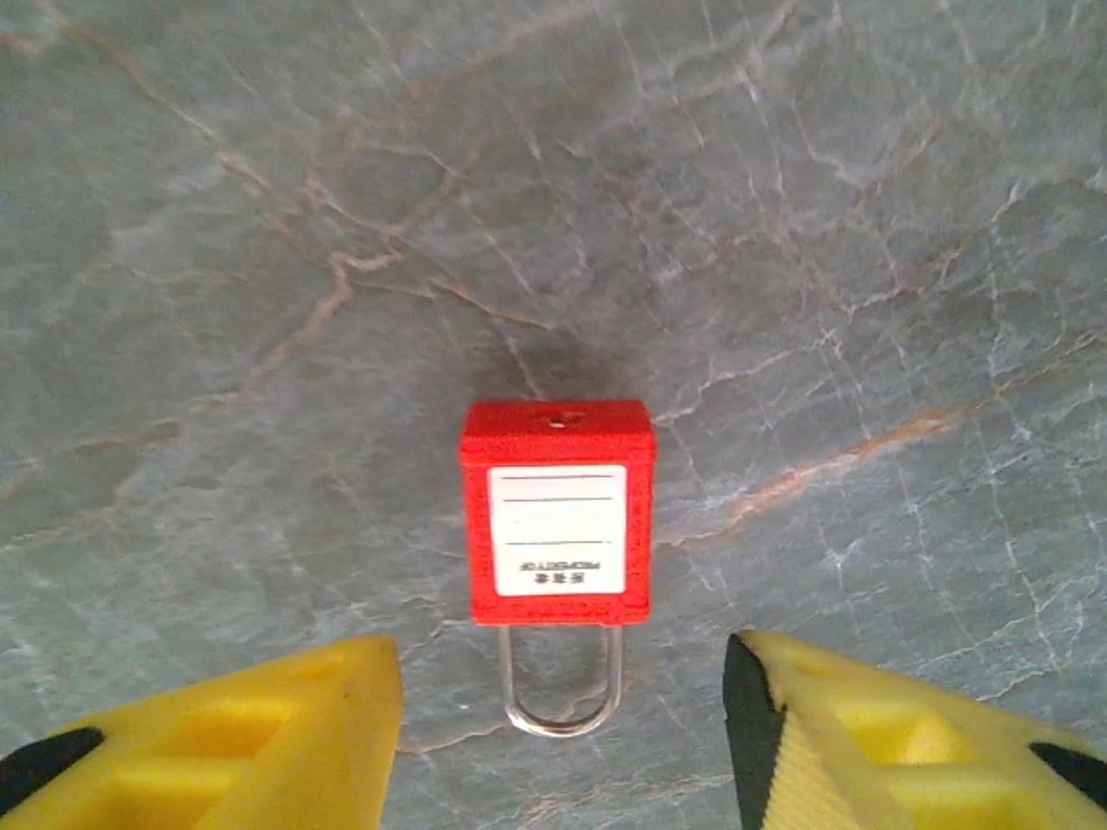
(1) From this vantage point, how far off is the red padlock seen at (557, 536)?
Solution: The estimated depth of the red padlock seen at (557, 536) from the camera is 139 mm.
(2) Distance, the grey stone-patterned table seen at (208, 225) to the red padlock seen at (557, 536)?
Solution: The distance from the grey stone-patterned table seen at (208, 225) to the red padlock seen at (557, 536) is 95 mm.
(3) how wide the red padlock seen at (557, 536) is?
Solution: To fit around the red padlock seen at (557, 536), the fingers should spread 37 mm.
